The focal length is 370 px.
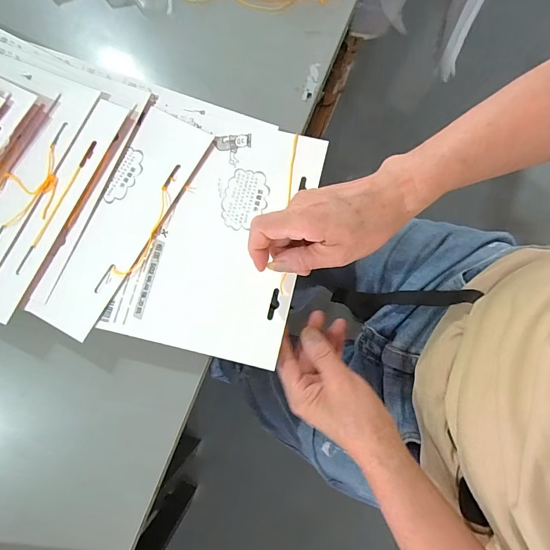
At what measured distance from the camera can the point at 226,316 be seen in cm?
34.7

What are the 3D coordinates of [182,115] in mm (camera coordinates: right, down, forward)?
(-96, -166, 385)

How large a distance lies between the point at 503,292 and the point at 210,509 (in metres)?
1.514

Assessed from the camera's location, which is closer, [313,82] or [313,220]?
[313,220]

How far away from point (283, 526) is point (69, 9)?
5.423ft

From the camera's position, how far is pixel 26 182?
356 millimetres

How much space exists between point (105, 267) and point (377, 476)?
30.2 cm

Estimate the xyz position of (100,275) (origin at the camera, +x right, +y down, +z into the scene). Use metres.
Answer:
(-0.164, 0.001, 0.347)

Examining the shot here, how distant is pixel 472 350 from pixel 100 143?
0.396m

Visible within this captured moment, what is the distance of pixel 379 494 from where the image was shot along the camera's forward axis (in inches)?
11.75

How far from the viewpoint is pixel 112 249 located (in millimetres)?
353

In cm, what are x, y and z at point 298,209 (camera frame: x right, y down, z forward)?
(1.8, -5.0, 28.1)

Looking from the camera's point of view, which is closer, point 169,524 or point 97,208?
point 97,208

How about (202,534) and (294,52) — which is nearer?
(294,52)

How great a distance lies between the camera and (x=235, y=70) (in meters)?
0.425

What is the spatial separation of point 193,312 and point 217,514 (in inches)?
55.70

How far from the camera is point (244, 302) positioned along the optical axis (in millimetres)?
350

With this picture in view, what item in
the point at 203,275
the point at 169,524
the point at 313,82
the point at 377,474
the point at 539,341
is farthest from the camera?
the point at 169,524

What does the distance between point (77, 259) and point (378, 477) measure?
329 millimetres

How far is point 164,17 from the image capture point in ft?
1.458

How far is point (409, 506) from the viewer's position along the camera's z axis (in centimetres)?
28.8

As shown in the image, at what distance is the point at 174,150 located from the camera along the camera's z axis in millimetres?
372

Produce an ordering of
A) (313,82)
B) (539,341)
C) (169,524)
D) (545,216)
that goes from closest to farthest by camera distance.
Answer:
(539,341)
(313,82)
(169,524)
(545,216)
